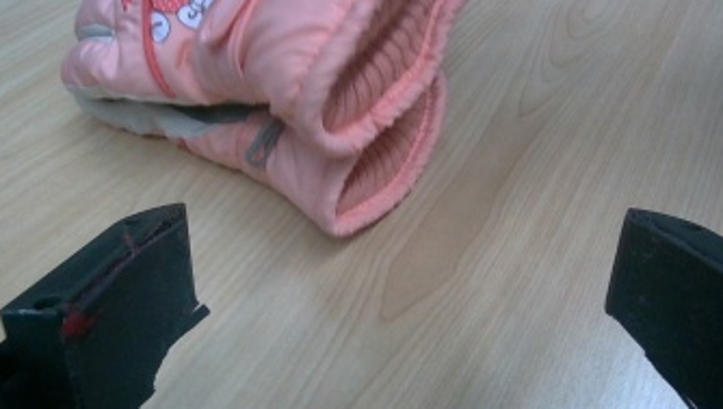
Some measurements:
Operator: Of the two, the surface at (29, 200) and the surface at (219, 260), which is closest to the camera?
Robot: the surface at (219, 260)
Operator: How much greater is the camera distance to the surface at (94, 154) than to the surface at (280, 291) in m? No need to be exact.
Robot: approx. 0.06 meters
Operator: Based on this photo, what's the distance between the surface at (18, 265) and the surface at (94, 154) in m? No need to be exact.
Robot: approx. 0.07 meters
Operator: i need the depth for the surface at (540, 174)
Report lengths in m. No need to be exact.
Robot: approx. 0.21 meters
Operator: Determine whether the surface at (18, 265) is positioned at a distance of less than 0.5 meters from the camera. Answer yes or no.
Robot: yes
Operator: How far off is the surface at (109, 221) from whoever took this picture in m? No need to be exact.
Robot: approx. 0.21 meters
